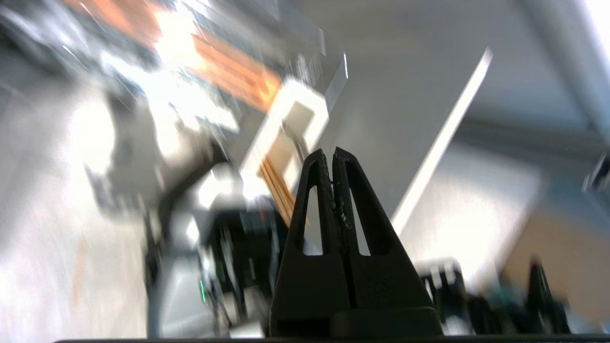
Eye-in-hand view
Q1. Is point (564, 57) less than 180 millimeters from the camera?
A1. No

